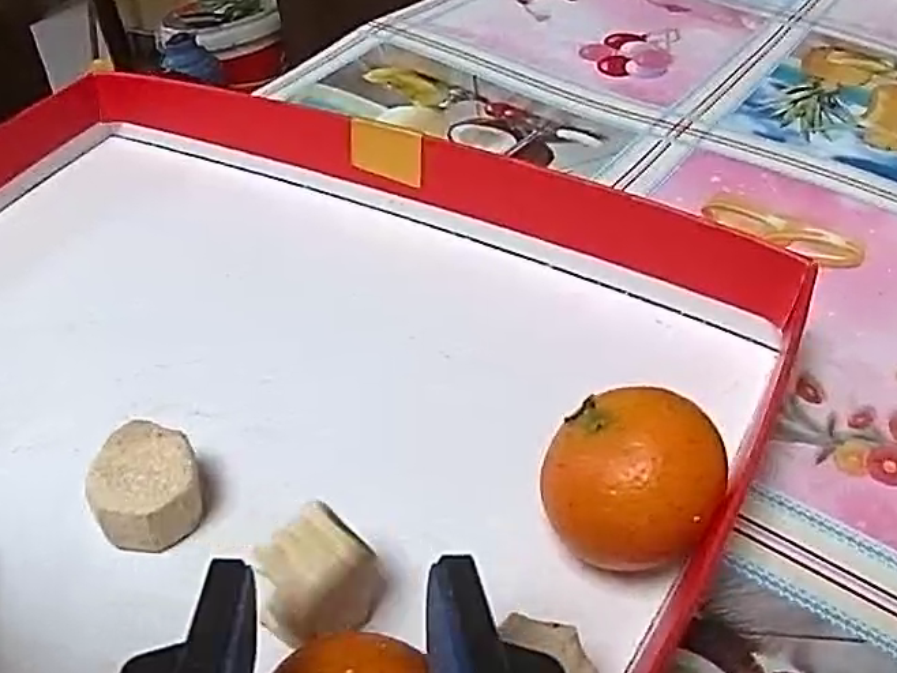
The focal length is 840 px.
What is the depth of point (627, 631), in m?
0.144
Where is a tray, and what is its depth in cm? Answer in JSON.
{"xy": [370, 316], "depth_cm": 21.5}
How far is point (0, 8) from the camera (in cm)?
98.8
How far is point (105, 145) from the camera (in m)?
0.309
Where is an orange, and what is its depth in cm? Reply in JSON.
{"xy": [634, 476], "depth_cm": 13.6}
